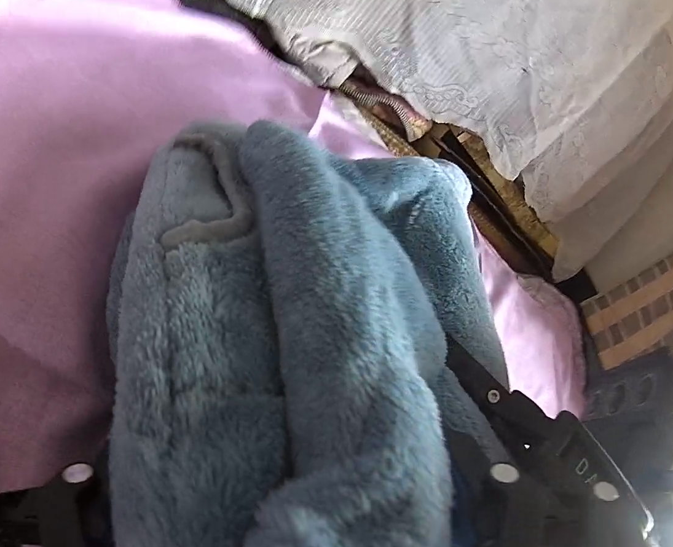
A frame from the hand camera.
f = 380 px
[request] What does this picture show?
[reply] A fluffy blue piece of fabric lies bunched up on a pink sheet, with black gripper parts at the bottom edge and a white patterned curtain-like cloth at the upper right.
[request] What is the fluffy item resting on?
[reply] It is resting on a smooth pink sheet.
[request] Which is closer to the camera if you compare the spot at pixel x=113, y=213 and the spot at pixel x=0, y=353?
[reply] spot at pixel x=0, y=353
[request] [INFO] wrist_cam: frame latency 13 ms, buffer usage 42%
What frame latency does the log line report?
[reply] The log line reports a frame latency of 13 ms.
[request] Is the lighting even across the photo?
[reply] No, it is brighter in some areas, such as the lower right corner, and dimmer in others.
